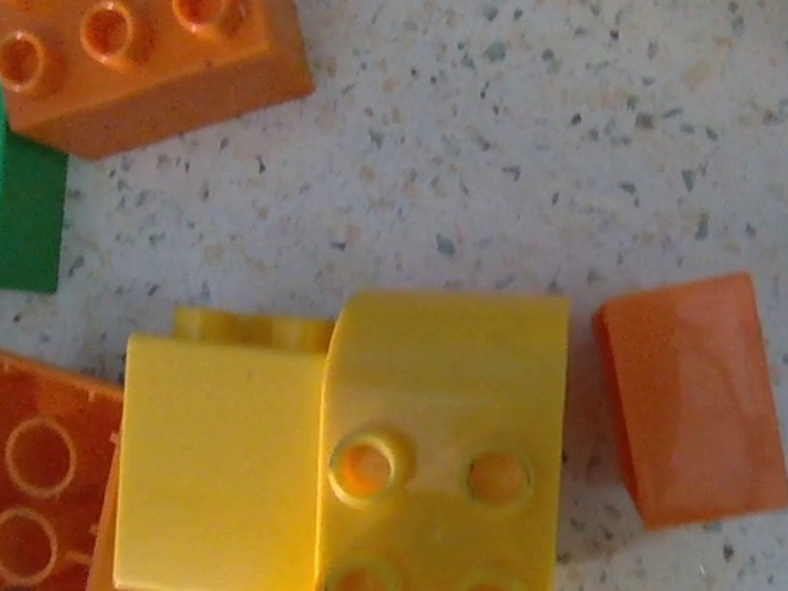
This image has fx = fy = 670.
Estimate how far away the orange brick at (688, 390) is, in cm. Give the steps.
Actual size: about 3.1 cm
Edges: (670, 285), (712, 520)
Size in the image = sqrt((712 - 670)^2 + (520 - 285)^2) = 239 px
Distance from the camera = focal length * actual size / size in the image = 670 * 3.1 / 239 = 8.7 cm
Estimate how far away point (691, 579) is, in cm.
11.9
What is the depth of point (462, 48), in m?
0.119
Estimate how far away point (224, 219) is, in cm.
12.7
